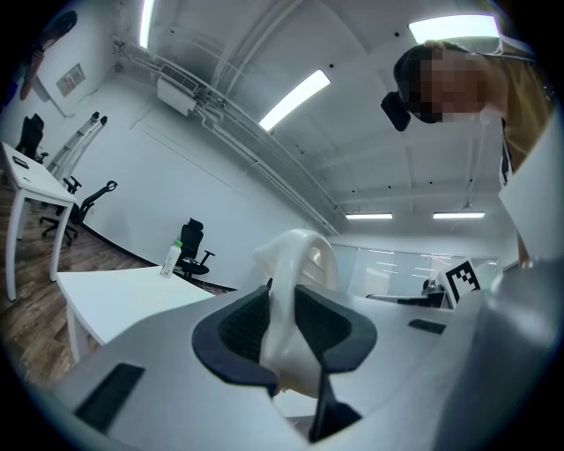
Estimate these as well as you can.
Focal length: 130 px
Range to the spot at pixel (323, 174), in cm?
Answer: 362.5 cm.
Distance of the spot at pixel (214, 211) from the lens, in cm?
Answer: 250.4 cm.
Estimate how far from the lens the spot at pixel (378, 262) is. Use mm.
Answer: 3338 mm.
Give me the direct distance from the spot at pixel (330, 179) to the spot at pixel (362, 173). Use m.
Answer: 0.949 m.
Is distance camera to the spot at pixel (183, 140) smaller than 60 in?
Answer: No.
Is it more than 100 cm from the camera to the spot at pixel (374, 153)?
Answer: Yes.
